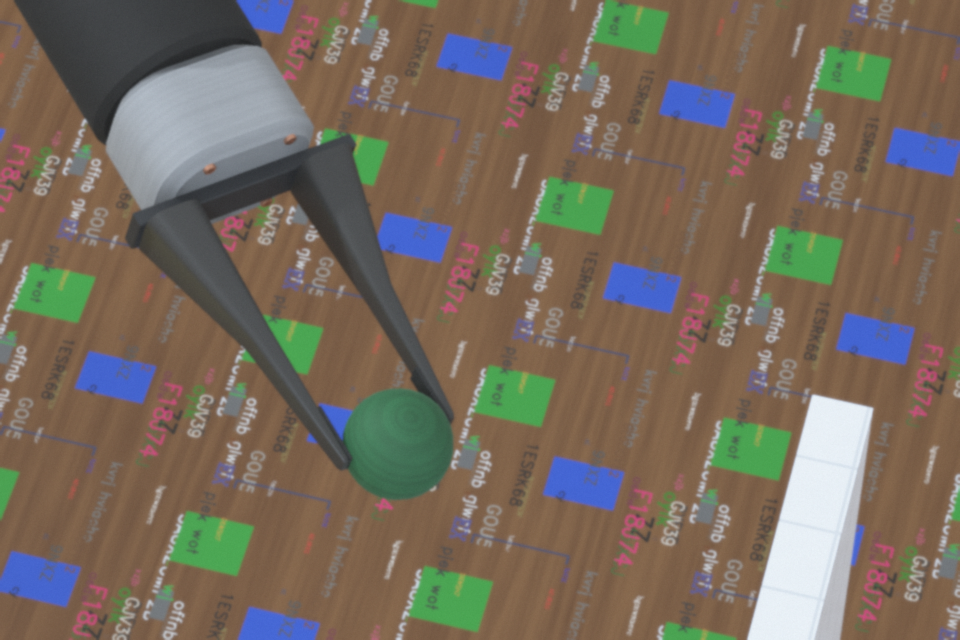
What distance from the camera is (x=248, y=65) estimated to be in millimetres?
1476

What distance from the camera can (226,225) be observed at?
2.727 m

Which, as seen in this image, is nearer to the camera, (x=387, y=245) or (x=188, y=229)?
(x=188, y=229)

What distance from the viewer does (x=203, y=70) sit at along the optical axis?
1469 mm

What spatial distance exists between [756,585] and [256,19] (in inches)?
22.19

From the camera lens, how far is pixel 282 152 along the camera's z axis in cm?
147.9

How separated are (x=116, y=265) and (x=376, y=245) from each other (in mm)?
1253

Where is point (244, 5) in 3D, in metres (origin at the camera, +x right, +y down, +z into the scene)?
(-0.165, -0.220, 2.833)

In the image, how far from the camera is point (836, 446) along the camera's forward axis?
4.277 feet

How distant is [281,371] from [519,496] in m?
1.176

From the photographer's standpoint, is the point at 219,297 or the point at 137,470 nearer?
the point at 219,297

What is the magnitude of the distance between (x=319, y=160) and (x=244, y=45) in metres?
0.051

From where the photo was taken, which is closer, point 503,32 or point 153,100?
point 153,100

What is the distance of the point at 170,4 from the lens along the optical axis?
1.472 m

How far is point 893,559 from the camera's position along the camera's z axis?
2.580 m

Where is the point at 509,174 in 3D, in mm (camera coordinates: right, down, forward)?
(20, -99, 2750)

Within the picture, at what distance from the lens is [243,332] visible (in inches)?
56.91
